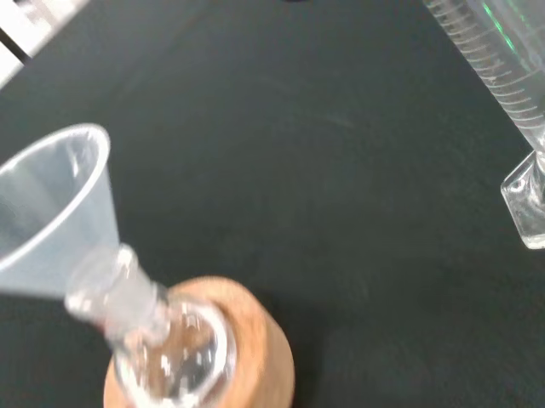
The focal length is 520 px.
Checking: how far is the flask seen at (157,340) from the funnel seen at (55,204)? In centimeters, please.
6.7 centimeters
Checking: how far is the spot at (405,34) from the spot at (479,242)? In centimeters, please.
19.0 centimeters
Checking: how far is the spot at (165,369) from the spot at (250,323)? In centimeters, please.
3.9 centimeters
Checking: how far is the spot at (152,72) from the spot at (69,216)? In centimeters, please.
36.9 centimeters
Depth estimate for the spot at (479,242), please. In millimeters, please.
239 millimeters
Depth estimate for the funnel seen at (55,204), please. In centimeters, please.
18.1 centimeters
